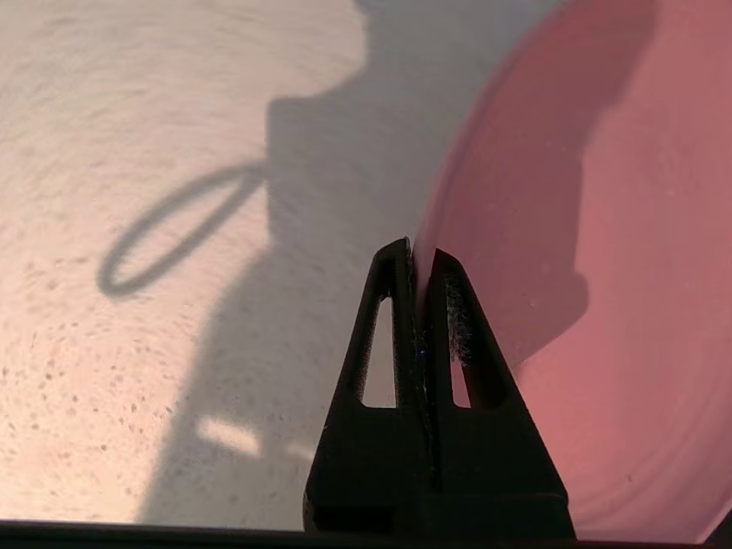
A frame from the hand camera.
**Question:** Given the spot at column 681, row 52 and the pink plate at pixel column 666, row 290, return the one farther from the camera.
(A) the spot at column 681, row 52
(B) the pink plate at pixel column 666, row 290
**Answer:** B

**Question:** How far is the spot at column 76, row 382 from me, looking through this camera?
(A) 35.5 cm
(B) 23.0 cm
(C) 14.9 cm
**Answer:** B

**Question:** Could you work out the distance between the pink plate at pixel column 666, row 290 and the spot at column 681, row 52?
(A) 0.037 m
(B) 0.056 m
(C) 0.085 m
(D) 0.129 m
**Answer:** C

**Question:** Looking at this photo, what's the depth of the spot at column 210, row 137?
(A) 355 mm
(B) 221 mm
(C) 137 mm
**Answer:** B

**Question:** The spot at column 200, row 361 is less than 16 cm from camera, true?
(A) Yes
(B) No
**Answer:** B

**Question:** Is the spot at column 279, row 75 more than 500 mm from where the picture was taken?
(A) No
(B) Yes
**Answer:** A

